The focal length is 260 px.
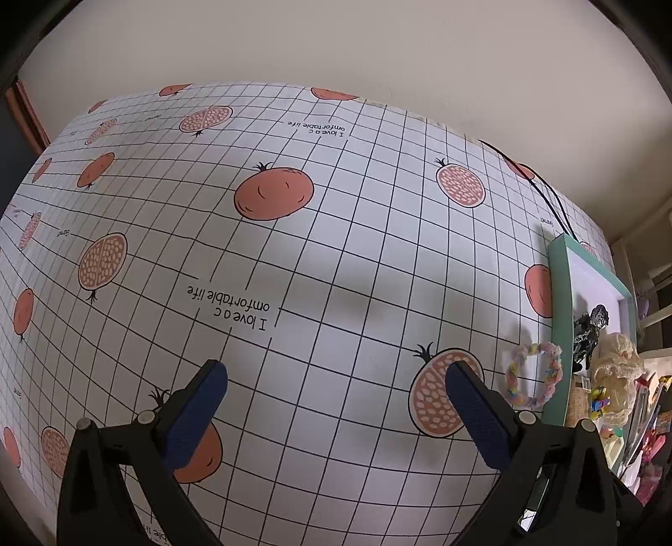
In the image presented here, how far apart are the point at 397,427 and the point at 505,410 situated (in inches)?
4.15

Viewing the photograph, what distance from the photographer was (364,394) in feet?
0.530

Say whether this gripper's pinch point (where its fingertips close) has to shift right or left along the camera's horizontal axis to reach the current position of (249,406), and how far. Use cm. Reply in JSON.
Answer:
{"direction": "left", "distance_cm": 5.6}

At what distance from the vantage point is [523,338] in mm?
188

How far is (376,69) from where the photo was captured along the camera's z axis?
0.882 feet

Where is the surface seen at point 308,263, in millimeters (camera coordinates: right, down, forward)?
(-20, -19, 191)

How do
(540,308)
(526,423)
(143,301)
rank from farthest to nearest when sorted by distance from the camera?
1. (540,308)
2. (143,301)
3. (526,423)

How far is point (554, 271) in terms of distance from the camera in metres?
0.212

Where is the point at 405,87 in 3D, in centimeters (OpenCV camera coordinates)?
(10.4, -29.7, 28.5)

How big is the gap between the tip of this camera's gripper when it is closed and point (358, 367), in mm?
45

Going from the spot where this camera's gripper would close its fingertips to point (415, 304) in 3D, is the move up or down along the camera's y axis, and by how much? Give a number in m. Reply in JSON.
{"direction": "up", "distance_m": 0.023}

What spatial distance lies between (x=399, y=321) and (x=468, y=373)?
0.093 meters

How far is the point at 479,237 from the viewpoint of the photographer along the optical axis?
0.724 feet

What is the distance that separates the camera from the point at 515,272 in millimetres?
212

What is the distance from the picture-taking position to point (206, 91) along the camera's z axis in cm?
27.6

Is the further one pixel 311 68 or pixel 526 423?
pixel 311 68

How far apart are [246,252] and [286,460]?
15.2 cm

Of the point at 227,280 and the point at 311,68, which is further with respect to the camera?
the point at 311,68

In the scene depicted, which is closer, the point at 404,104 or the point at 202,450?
the point at 202,450

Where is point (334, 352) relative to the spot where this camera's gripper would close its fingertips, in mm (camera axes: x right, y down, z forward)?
(0, 8, 39)

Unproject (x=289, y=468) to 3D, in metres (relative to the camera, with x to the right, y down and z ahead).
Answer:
(-0.030, 0.118, 0.138)

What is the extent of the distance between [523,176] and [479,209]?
0.152 metres

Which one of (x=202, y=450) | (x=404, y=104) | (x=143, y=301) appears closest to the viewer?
(x=202, y=450)

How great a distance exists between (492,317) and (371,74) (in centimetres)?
36.0

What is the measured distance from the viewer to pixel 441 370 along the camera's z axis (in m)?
0.172

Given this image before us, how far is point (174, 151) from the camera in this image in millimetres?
224

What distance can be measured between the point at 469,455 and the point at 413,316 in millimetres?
123
